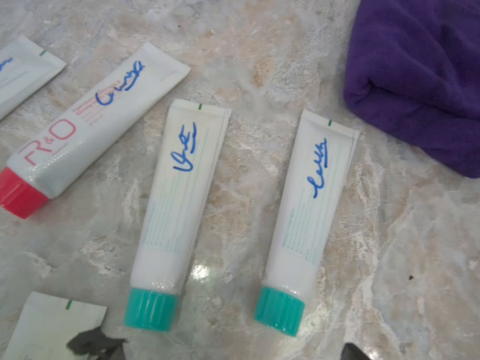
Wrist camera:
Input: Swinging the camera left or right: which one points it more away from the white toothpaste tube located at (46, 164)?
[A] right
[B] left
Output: [A]
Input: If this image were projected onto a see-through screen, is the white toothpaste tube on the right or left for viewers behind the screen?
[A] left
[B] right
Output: [B]
